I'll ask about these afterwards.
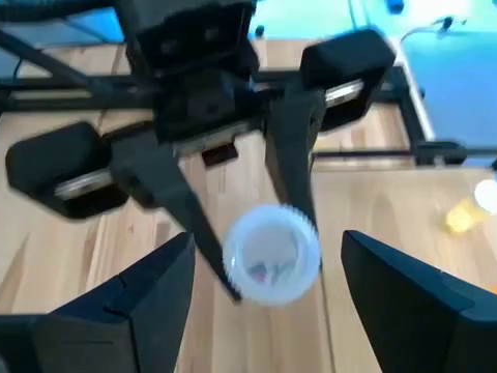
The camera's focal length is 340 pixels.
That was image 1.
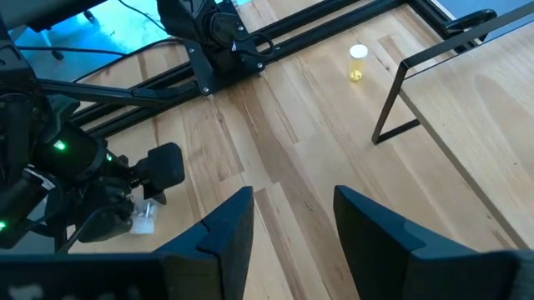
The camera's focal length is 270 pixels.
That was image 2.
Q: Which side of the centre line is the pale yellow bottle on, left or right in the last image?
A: Right
